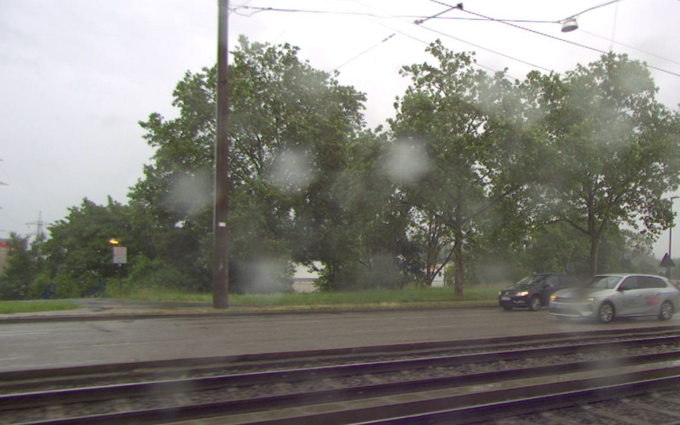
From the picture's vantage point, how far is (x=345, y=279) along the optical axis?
49.0m

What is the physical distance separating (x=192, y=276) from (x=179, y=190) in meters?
5.84

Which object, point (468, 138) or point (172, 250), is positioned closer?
point (468, 138)

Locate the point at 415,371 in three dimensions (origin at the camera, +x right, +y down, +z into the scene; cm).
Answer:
(119, 241, 896)

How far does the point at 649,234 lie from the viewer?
119 feet

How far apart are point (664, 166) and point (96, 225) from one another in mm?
38378

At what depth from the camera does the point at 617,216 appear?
129 feet

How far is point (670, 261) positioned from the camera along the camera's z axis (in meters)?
40.5

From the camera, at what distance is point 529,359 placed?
9833 mm

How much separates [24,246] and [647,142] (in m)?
49.0

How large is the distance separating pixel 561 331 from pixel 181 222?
2928cm

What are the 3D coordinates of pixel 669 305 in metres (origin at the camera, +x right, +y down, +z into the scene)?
(10.31, 2.78, 17.09)

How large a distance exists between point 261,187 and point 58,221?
21202 mm

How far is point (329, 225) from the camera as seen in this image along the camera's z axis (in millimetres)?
39027

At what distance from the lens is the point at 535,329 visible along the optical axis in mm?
13158

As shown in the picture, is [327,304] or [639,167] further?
[639,167]

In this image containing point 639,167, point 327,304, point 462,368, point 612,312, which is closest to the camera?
point 462,368

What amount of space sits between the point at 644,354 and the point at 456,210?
20.6 meters

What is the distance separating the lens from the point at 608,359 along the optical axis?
9141 millimetres

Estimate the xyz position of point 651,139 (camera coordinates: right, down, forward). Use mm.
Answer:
(16814, -3797, 30167)

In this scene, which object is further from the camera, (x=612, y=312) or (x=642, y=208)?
(x=642, y=208)

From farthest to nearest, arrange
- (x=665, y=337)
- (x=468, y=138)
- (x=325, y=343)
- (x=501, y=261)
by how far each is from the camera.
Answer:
1. (x=501, y=261)
2. (x=468, y=138)
3. (x=665, y=337)
4. (x=325, y=343)

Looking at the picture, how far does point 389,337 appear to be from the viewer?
11.9m
